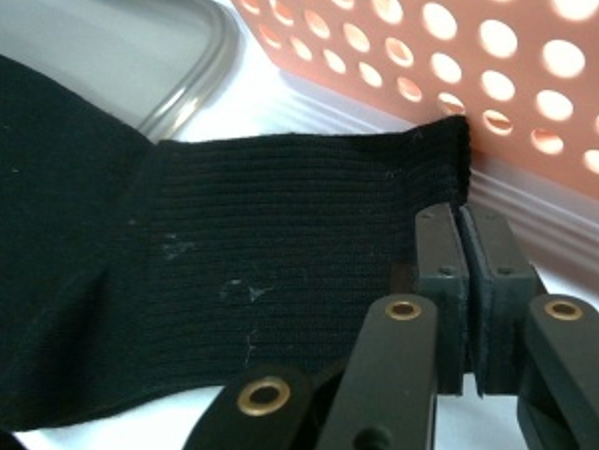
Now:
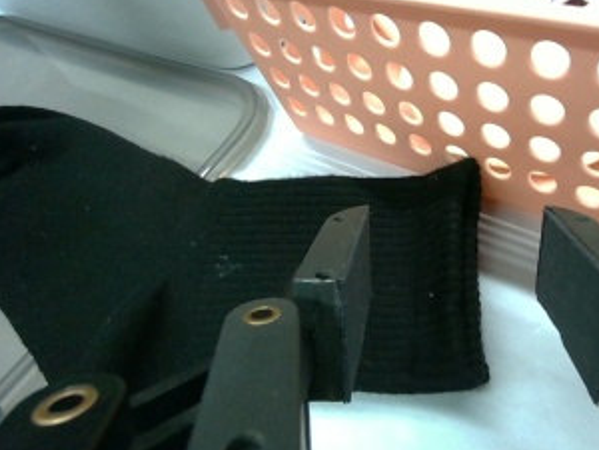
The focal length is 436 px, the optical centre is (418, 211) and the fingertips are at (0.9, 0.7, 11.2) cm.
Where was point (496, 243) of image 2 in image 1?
[488, 204]
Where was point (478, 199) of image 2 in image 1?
[469, 159]
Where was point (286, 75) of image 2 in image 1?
out of view
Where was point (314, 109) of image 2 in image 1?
[289, 40]
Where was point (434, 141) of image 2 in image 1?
[425, 86]
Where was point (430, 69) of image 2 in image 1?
out of view
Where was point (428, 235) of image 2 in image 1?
[417, 201]
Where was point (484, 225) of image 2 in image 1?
[476, 183]
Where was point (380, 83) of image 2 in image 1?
[364, 13]
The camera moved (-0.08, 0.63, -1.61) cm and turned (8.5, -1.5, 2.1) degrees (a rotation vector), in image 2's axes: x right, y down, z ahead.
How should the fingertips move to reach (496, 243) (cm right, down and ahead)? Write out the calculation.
Match in image 1: (488, 204)
Lens distortion: small
With the camera's turn undone = (488, 204) rotated by (-8.5, 1.5, -2.1) degrees = (501, 266)
Parallax in y = 266 - 243 = 23 px
Pixels from centre = 266 - 211 = 55 px
Depth = (focal length × move down - pixels from centre × move ahead) / parallax = (436 × 0.63 - 55 × (-1.61)) / 23 = (274.68 - (-88.55)) / 23 = 363.23 / 23 = 15.8 cm
Right of the camera = (x - centre x) × depth / focal length = (496 - 418) × 15.8 / 436 = 2.8 cm
Down from the camera = (y - centre y) × depth / focal length = (243 - 211) × 15.8 / 436 = 1.2 cm
Offset = (right, down, depth) - fingertips = (2.8, 1.2, 15.8) - (0.9, 0.7, 11.2) = (1.9, 0.5, 4.6) cm
Between the fingers? no
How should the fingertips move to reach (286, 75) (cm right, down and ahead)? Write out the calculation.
Match in image 1: out of view, so can't triangulate
Depth by eye ≈ 16.1 cm
Right of the camera = (x - centre x) × depth / focal length = (286 - 418) × 16.1 / 436 = -4.9 cm
Down from the camera = (y - centre y) × depth / focal length = (75 - 211) × 16.1 / 436 = -5.0 cm
Offset = (right, down, depth) - fingertips = (-4.9, -5.0, 16.1) - (0.9, 0.7, 11.2) = (-5.8, -5.7, 4.9) cm
Between the fingers? no
